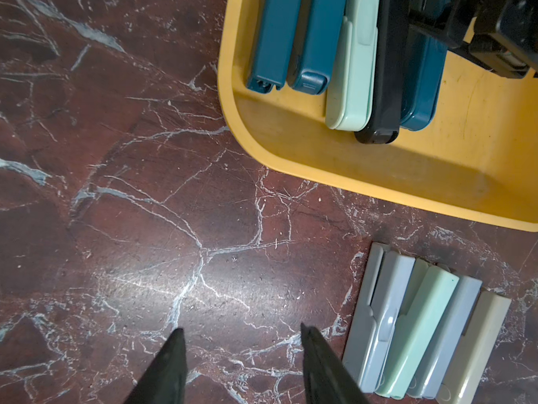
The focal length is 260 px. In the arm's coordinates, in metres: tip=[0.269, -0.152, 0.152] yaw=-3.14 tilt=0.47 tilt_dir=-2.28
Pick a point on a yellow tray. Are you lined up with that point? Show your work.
Yellow tray: at (492, 166)
Where the gripper would land: (192, 233)
Offset right in the picture: about 0.341 m
Offset up in the picture: about 0.048 m
Picture right, in the arm's axes = (cos(yaw), sin(yaw)) = (cos(-3.14), sin(-3.14)) = (-1.000, -0.002)
Picture up, in the arm's axes = (-sin(yaw), cos(yaw)) = (0.002, -1.000)
Move = offset right * picture right + offset up * picture up = 0.341 * (-1.000, -0.002) + 0.048 * (0.002, -1.000) = (-0.341, -0.049) m
New position = tip + move = (0.269, -0.152) + (-0.341, -0.049) = (-0.072, -0.201) m
Distance to move = sqrt((-0.341)^2 + (-0.049)^2) = 0.345 m
Lined up (within 0.02 m)? 0.345 >= 0.02, so no
